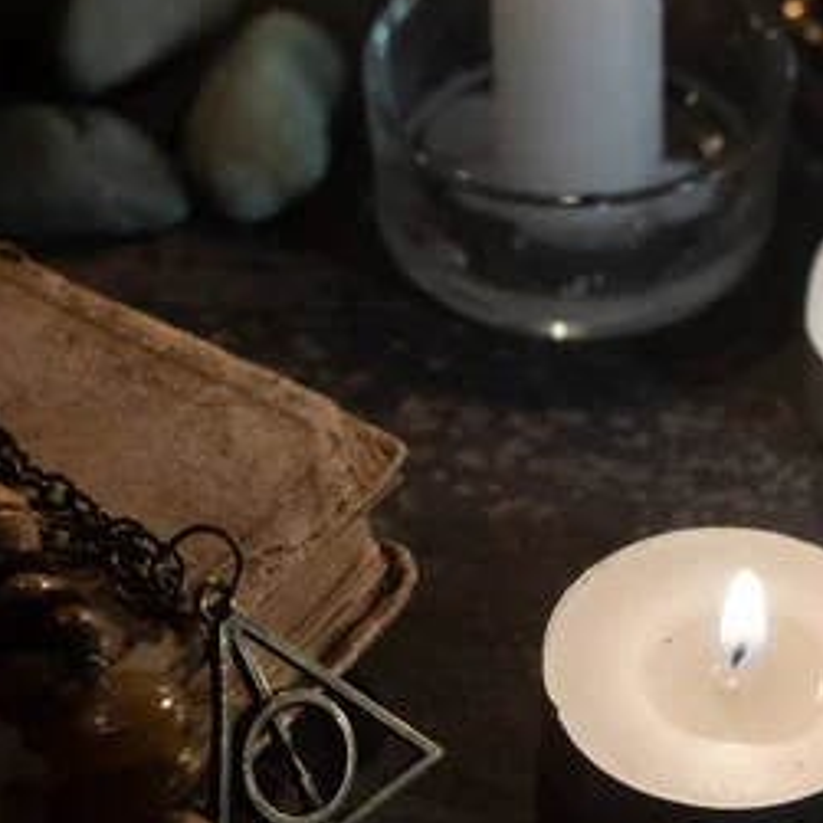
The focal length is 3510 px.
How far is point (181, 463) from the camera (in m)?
0.356
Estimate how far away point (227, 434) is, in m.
0.358
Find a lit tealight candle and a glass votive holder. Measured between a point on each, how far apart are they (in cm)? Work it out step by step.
Lit tealight candle: pixel (722, 696), depth ~ 36.6 cm
Glass votive holder: pixel (575, 231), depth ~ 40.2 cm
Offset in the image plane ~ 5.5 cm
Depth offset = 40.2 - 36.6 = 3.6 cm
Total distance = sqrt(offset in the image plane**2 + depth offset**2) = sqrt(5.5**2 + 3.6**2) = 6.6 cm
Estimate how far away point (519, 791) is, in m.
0.363
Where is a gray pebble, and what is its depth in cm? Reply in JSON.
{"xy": [267, 119], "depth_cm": 41.2}
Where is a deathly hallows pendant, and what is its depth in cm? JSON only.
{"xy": [296, 755], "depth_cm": 34.8}
